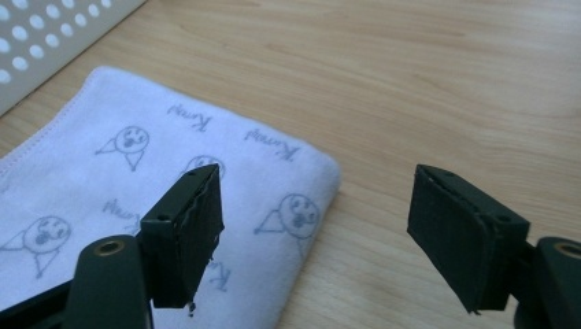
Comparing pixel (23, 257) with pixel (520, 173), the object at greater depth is pixel (520, 173).
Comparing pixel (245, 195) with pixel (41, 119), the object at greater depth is pixel (41, 119).
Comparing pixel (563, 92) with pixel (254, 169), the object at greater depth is pixel (563, 92).
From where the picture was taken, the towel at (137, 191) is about 14.5 centimeters away.
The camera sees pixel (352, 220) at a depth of 15.2 centimeters.
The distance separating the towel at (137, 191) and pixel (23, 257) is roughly 5.4 centimeters.
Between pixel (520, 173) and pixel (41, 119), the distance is 31.4 centimeters.
